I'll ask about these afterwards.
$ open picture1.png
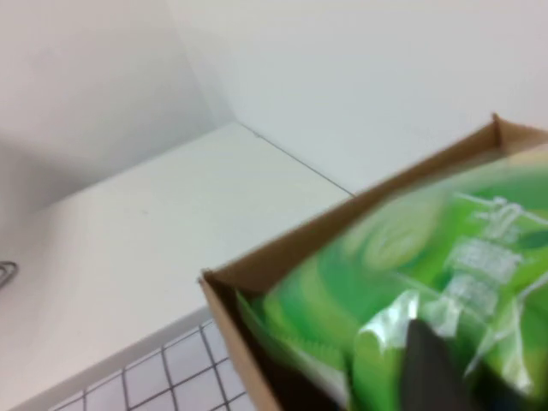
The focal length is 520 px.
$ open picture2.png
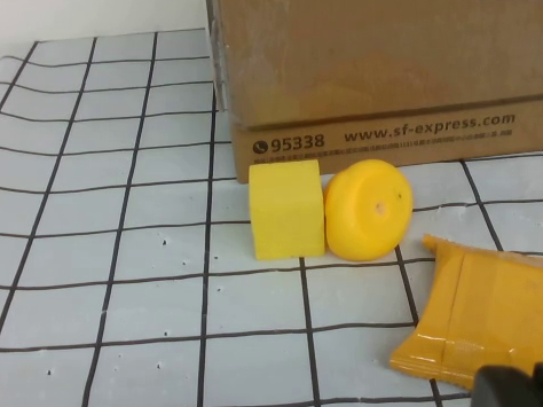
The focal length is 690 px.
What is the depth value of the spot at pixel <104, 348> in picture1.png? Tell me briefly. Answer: It's about 56.2 cm away.
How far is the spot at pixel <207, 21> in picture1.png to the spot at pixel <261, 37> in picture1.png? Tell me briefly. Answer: I'd say 21.6 cm.
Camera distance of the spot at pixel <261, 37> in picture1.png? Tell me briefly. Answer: I'd say 63.8 cm.
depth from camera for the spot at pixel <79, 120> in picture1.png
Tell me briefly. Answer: Close to 105.5 cm.
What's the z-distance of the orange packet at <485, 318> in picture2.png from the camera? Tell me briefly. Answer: Looks like 28.6 cm.
